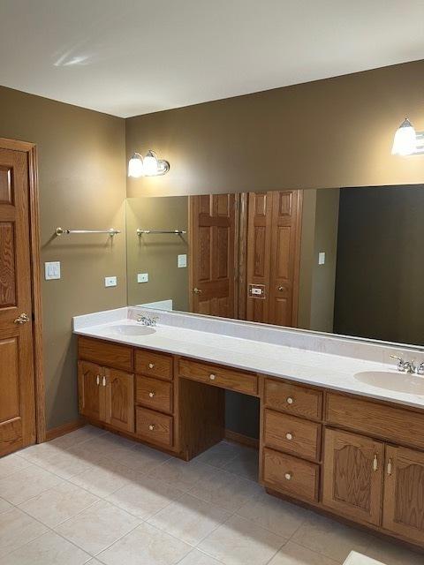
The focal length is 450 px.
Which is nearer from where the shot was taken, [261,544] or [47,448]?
[261,544]

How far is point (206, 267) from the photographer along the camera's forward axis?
325 centimetres

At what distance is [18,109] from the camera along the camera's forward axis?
291 centimetres

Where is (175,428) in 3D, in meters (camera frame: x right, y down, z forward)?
(-0.24, 0.94, 2.89)

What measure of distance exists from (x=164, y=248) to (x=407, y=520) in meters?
2.35

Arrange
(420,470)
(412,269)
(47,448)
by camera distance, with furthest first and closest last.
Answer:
(47,448) > (412,269) > (420,470)

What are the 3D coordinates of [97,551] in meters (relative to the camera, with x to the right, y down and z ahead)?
(-0.54, 1.28, 2.14)

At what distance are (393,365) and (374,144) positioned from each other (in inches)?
48.6

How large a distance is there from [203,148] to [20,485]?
2471 millimetres

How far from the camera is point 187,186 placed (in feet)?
10.9

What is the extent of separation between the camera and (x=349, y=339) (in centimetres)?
266

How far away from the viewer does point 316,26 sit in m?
1.98

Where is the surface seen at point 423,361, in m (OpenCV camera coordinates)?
(1.13, 0.42, 2.40)

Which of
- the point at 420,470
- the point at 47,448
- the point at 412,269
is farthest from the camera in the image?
the point at 47,448

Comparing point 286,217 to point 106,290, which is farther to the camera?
point 106,290

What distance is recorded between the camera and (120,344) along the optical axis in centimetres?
309

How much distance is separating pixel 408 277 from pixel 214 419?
1607 mm

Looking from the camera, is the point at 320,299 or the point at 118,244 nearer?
the point at 320,299

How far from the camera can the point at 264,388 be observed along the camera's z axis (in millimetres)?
2441

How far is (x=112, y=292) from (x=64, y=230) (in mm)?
660

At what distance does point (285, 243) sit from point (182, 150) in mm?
1103

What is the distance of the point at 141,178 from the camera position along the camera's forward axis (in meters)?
3.58

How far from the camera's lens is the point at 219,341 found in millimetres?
3023
